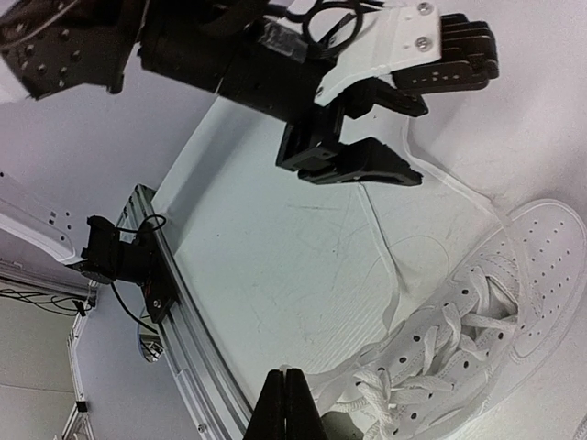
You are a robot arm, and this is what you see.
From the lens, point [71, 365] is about 70.0 cm away.
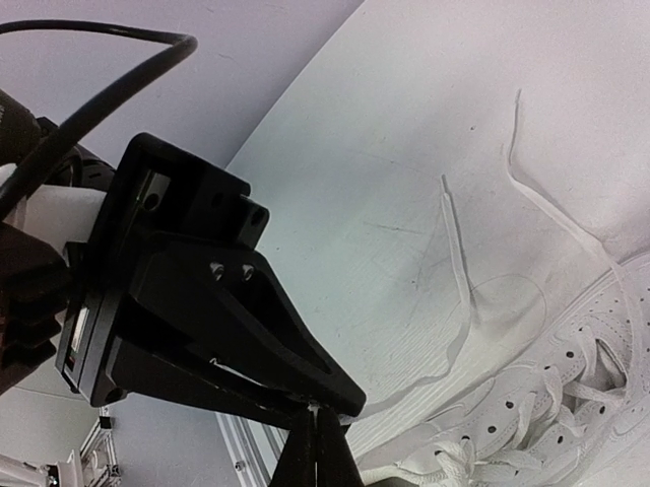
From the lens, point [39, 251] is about 6.1 cm away.
